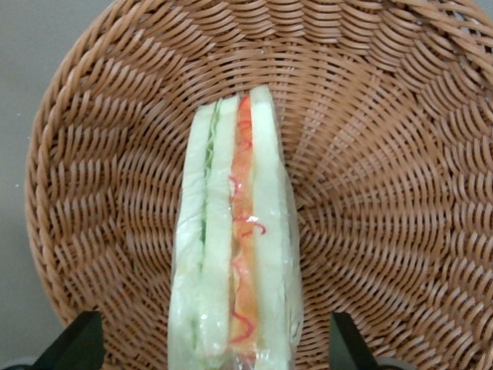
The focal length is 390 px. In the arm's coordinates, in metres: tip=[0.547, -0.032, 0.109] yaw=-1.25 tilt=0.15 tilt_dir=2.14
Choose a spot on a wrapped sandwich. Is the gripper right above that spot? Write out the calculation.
Wrapped sandwich: pixel (234, 260)
Where the gripper would land: (219, 318)
Gap right in the image ≈ 0.006 m
Gap up in the image ≈ 0.023 m
Image right, in the arm's axes = (cos(yaw), sin(yaw)) = (cos(-1.25), sin(-1.25)) = (0.315, -0.949)
Image up, in the arm's axes = (-sin(yaw), cos(yaw)) = (0.949, 0.315)
Move = gap right × image right + gap up × image up = 0.006 × (0.315, -0.949) + 0.023 × (0.949, 0.315) = (0.024, 0.002) m
New position = tip + move = (0.547, -0.032) + (0.024, 0.002) = (0.571, -0.030) m
Distance to move = √(0.024² + 0.002²) = 0.024 m
Lined up (within 0.02 m)? 0.024 ≥ 0.02, so no
